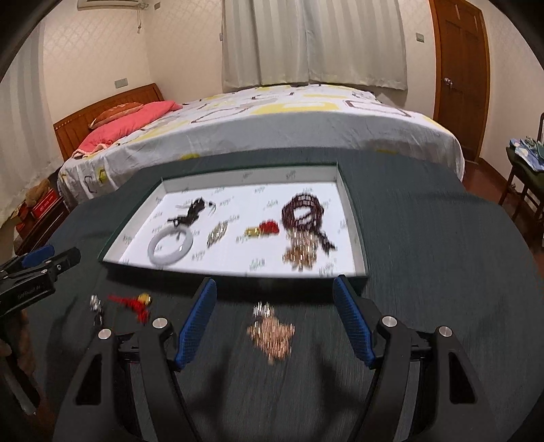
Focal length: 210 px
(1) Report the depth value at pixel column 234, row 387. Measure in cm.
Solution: 12.9 cm.
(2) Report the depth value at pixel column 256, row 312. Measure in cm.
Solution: 18.1 cm.
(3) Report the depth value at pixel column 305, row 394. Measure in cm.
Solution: 12.0 cm.
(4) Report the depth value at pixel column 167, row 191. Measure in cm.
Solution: 37.4 cm.
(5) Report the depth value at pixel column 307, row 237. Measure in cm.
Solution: 23.3 cm.
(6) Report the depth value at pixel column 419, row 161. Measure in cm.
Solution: 41.2 cm.
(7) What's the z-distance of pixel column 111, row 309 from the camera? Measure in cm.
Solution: 18.7 cm.
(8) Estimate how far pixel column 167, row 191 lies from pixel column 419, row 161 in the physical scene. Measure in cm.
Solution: 58.8 cm.
